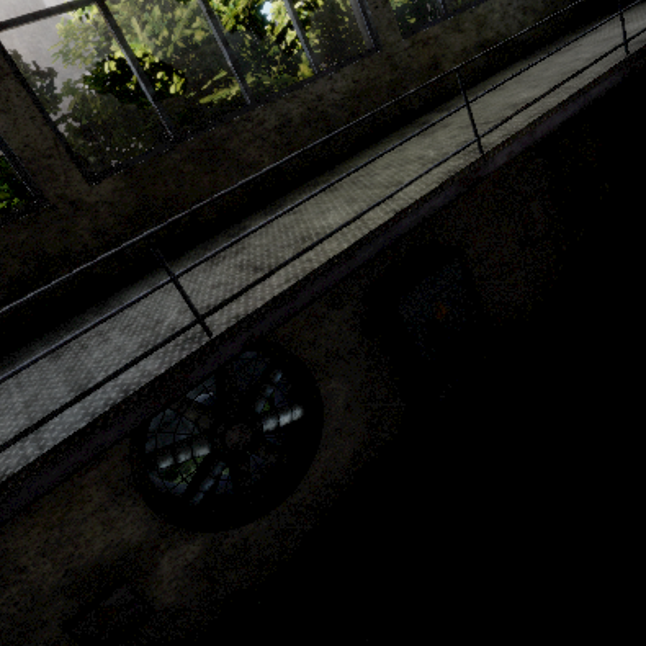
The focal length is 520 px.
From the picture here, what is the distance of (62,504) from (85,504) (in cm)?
19

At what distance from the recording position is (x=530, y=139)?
4.42 meters

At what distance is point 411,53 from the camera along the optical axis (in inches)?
256

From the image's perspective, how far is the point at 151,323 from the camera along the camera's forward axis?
389 centimetres

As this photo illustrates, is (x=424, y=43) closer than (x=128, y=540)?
No

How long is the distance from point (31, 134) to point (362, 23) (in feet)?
12.6

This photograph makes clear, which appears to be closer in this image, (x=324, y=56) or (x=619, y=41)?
(x=619, y=41)

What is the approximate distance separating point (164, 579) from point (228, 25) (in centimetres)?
926

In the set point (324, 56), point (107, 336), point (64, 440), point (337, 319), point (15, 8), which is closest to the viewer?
point (64, 440)

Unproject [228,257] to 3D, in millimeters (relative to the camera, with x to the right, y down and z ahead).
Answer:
(-769, -562, 4580)

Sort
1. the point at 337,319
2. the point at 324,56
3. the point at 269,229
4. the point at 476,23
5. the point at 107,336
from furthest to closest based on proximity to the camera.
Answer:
the point at 324,56 > the point at 476,23 > the point at 337,319 > the point at 269,229 > the point at 107,336

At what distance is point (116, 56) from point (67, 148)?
7079mm

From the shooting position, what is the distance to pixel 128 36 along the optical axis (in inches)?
408

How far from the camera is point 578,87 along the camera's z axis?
4.58 metres

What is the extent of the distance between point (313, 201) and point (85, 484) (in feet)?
11.4

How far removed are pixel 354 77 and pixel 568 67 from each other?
96.2 inches

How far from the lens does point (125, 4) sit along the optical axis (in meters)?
11.2

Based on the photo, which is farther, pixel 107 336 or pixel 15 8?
pixel 15 8

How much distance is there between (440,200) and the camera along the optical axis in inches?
157

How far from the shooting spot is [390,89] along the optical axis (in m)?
6.42

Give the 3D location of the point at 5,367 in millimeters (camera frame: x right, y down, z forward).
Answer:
(-2477, 345, 4537)

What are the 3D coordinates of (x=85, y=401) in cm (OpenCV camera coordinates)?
(-129, 43, 312)

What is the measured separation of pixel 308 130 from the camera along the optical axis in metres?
5.95
